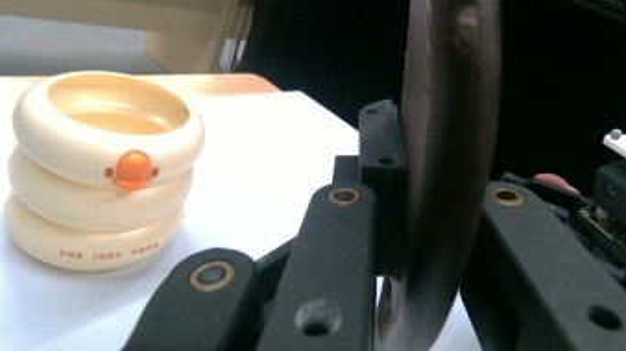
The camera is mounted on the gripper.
Could you tell me the width of the small orange knob?
2.2 cm

What's the camera's distance to the blade?
5.8 cm

